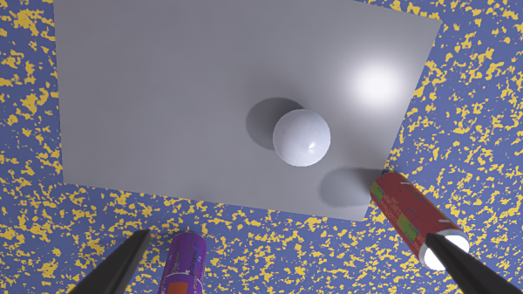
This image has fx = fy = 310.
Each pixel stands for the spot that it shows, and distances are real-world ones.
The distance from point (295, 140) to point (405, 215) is 15.4 cm.
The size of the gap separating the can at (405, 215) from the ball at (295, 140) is 10.3 cm.
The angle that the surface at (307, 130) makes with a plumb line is 55°.
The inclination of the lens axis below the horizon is 67°.
